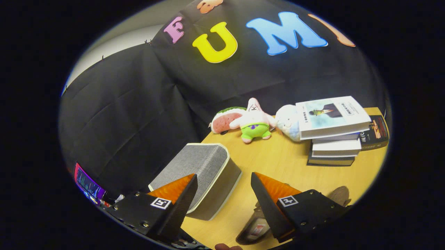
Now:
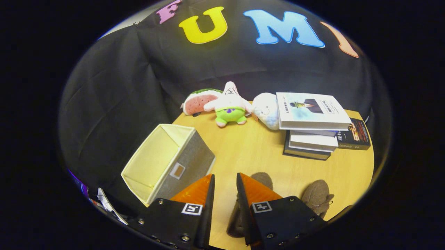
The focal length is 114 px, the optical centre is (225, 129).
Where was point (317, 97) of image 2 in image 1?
[336, 100]
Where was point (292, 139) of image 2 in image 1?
[314, 148]
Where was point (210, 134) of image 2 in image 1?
[236, 150]
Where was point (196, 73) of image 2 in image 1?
[219, 93]
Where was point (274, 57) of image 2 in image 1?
[287, 67]
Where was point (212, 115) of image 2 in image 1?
[238, 133]
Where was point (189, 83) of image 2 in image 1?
[215, 103]
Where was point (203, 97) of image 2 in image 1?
[228, 116]
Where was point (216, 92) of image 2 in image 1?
[240, 110]
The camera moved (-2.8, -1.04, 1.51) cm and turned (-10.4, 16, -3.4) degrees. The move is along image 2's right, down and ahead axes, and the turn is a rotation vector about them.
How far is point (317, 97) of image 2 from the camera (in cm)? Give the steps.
In image 1: (336, 100)
Lens distortion: too large to triangulate
Depth ≈ 30.6 cm
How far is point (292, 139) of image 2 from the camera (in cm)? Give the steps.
In image 1: (314, 148)
Lens distortion: too large to triangulate
Depth ≈ 29.2 cm
